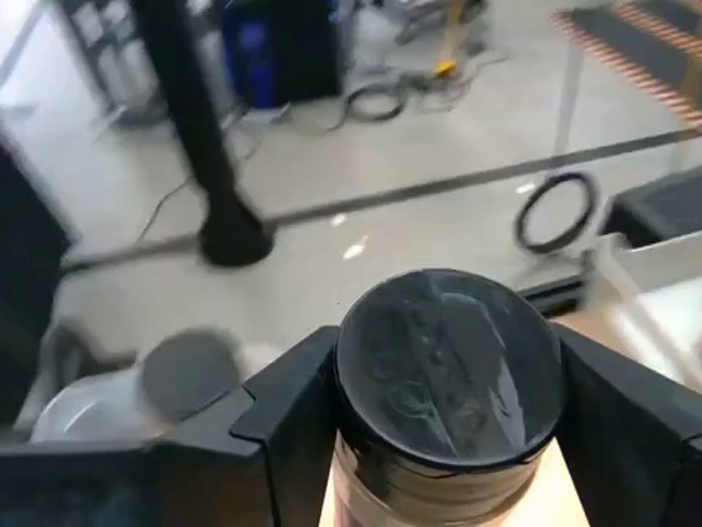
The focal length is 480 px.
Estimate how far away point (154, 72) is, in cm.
113.9
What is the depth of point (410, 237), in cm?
163.2
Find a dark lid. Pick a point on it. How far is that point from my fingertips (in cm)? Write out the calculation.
Where the fingertips would meet: pixel (433, 351), depth ≈ 11.0 cm
Dark lid: pixel (449, 359), depth ≈ 8.8 cm
Ahead = object depth − fingertip depth = 8.8 − 11.0 = -2.2 cm
Right of the fingertips ≈ 0.1 cm
Down from the fingertips ≈ -0.2 cm
Total distance = √(ahead² + right² + down²) = √((-2.2)² + 0.1² + (-0.2)²) = 2.2 cm
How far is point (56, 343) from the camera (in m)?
1.339
